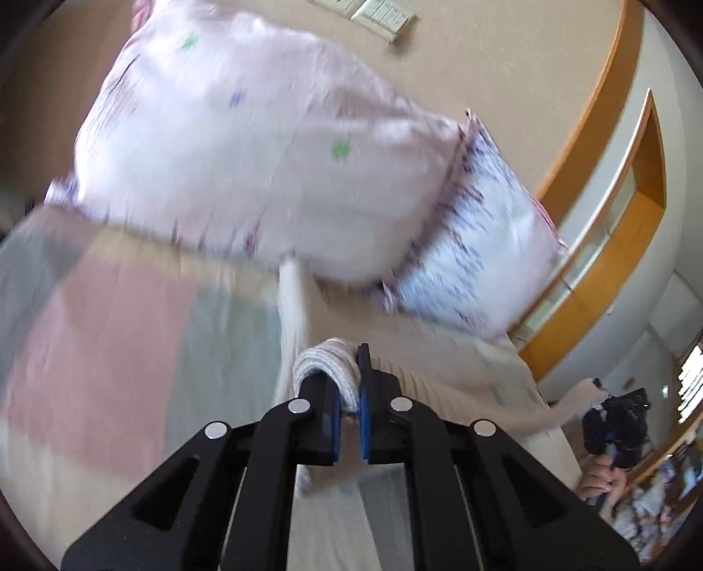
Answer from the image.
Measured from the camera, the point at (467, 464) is 62 millimetres away.
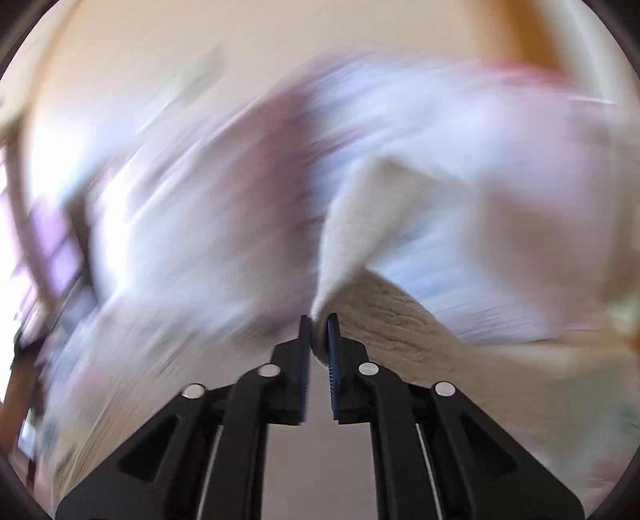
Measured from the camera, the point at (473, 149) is 170 millimetres away.
